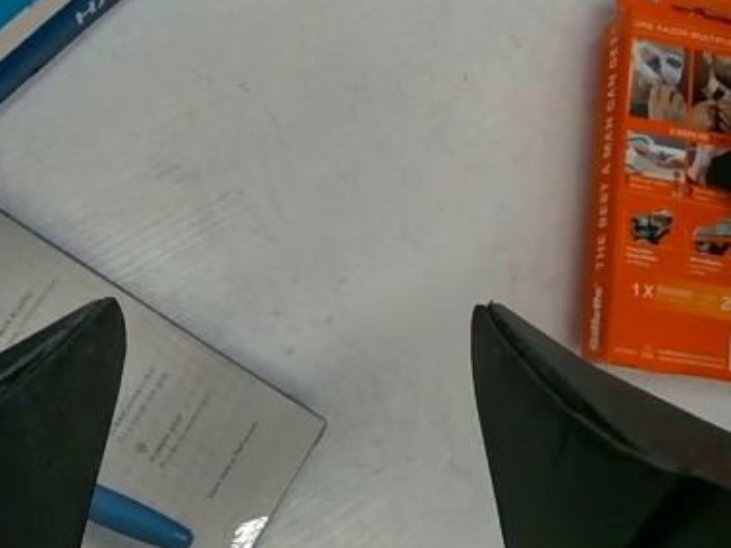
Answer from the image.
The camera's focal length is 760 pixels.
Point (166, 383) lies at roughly 0.313 metres from the camera.
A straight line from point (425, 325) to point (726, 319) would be 0.137 metres long.
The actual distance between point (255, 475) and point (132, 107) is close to 0.180 metres.
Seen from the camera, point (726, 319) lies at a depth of 0.354 metres.
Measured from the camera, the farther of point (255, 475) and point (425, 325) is point (425, 325).
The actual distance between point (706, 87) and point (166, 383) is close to 0.286 metres.
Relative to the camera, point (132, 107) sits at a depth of 0.355 metres.
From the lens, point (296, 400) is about 0.329 metres away.
